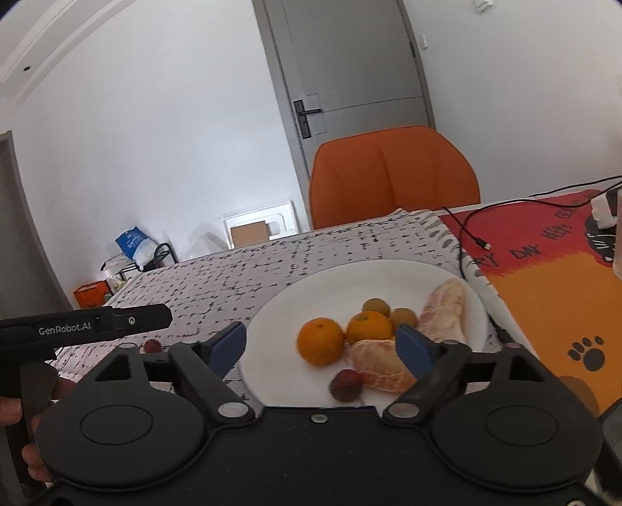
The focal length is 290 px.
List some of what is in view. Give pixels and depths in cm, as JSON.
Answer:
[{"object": "dark red fruit", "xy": [346, 383], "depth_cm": 19.5}, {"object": "patterned worktop", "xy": [217, 280], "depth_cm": 46.0}]

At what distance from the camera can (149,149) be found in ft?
5.356

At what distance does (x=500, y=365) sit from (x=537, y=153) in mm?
975

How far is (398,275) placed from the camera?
29.7 cm

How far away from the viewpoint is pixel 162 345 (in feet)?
1.048

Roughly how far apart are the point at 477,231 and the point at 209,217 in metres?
1.752

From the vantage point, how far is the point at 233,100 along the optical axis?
1.519 meters

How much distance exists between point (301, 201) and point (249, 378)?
1.642 m

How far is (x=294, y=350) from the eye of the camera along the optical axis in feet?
0.854

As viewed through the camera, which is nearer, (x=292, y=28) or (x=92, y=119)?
(x=292, y=28)

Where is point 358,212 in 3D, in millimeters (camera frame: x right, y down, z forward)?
(103, -117, 760)

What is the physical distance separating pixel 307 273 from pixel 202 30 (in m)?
1.851

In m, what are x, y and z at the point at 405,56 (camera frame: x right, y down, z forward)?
(0.512, -1.198, 1.381)

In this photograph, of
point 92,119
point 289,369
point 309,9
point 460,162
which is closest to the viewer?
point 289,369

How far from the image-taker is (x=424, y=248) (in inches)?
15.49

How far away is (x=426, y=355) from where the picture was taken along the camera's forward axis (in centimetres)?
9.9

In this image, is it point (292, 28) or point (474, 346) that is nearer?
point (474, 346)

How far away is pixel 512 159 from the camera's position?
85.7 cm
